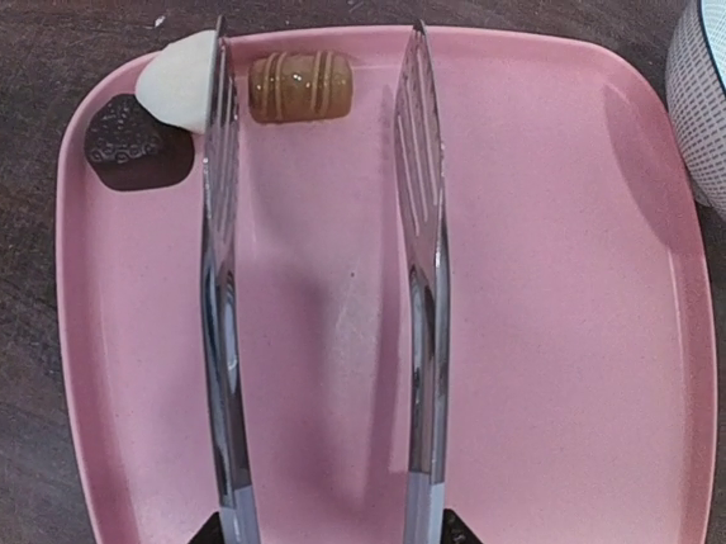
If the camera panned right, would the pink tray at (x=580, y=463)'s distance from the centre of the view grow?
no
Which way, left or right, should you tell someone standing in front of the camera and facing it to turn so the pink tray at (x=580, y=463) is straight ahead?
left
